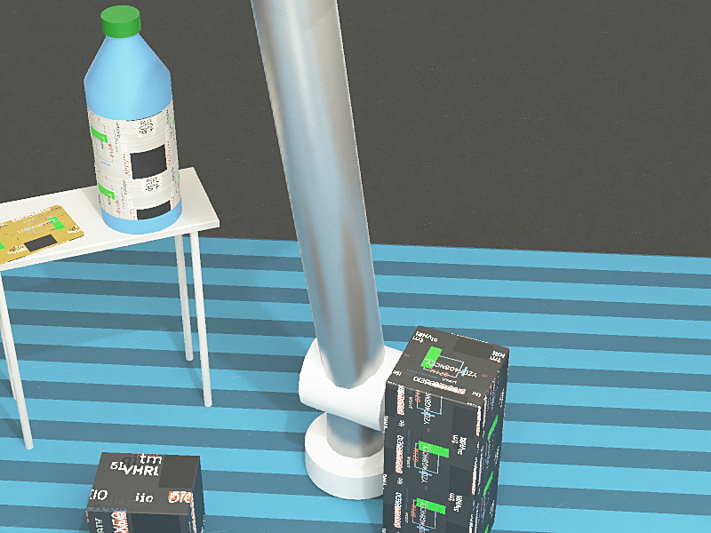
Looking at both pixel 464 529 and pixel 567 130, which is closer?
pixel 464 529

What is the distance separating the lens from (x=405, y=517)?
1.145 meters

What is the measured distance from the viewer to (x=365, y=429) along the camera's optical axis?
120.9 cm

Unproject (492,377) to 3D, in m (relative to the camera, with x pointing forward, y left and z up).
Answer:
(1.070, -0.104, -0.084)

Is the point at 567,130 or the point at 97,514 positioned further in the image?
the point at 567,130

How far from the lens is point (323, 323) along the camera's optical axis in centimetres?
111.8

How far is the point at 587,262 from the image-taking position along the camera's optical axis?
1511 mm

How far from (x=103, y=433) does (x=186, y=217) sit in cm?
23.6

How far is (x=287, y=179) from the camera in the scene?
1.010 meters

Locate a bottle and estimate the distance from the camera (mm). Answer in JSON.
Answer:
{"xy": [132, 129], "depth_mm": 1123}

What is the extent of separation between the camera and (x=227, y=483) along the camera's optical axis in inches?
49.31

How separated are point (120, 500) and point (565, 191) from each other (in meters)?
2.188

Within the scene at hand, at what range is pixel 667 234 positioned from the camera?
3.056 meters

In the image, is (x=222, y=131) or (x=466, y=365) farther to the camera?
(x=222, y=131)

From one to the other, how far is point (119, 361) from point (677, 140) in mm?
2246

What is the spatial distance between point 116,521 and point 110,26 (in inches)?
15.43

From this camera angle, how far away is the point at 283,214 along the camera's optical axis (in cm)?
311.3

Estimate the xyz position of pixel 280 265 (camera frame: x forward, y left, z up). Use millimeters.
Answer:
(1507, 80, 1)
